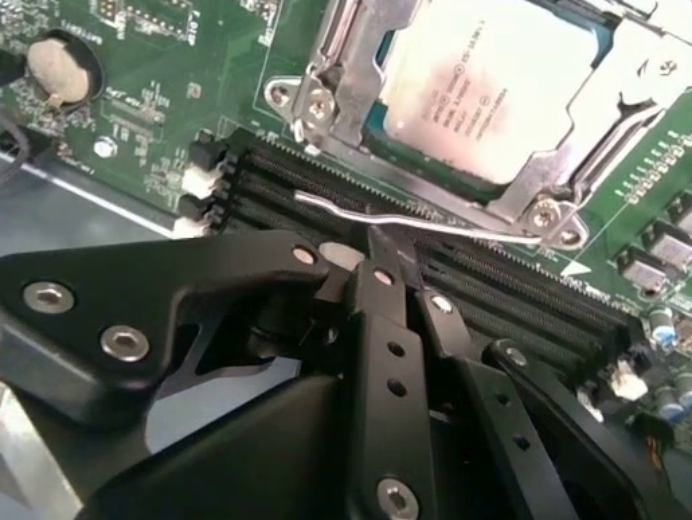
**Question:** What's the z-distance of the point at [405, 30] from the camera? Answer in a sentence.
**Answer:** The range from the camera to the point at [405, 30] is 12.8 cm.

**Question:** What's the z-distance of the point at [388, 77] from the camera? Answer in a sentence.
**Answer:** The range from the camera to the point at [388, 77] is 13.6 cm.

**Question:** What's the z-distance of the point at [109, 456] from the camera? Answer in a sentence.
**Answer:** The range from the camera to the point at [109, 456] is 6.8 cm.

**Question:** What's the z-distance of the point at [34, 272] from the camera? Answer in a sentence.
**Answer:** The range from the camera to the point at [34, 272] is 7.5 cm.

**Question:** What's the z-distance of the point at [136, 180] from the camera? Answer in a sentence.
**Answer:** The range from the camera to the point at [136, 180] is 19.0 cm.

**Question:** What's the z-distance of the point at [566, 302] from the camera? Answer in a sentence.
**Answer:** The range from the camera to the point at [566, 302] is 17.1 cm.

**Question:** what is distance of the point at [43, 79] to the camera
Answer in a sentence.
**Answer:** The z-distance from the camera to the point at [43, 79] is 16.5 cm.

